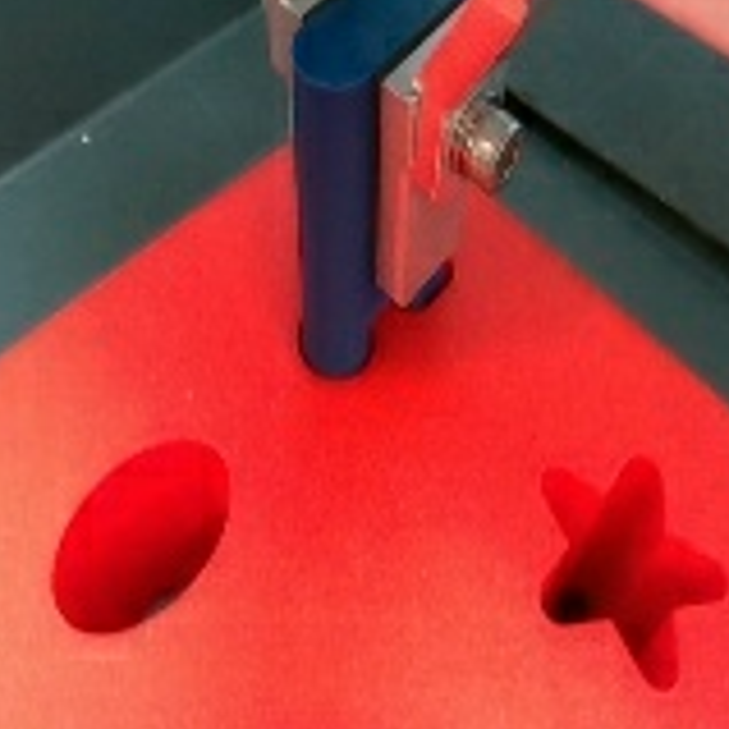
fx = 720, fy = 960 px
**I'd like to know the distance between the point at <460, 538> and the point at <204, 355>. Use centimetres. Round it.**
6 centimetres.

**How far apart, point to point, are the point at <364, 43> and the point at <38, 561>, in centimetres? Round it.**
9 centimetres.

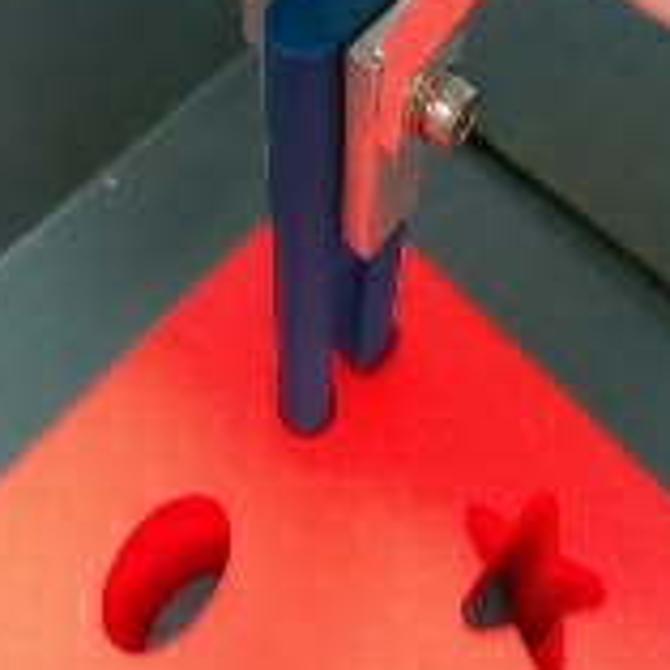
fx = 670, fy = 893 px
**I'd like to know the distance between the point at <253, 339> and the point at <381, 113>. Use centimetres. Round it.**
10 centimetres.

**How far apart, point to point, are the point at <211, 509> and the point at <360, 561>, in centimetres? Round it.**
4 centimetres.

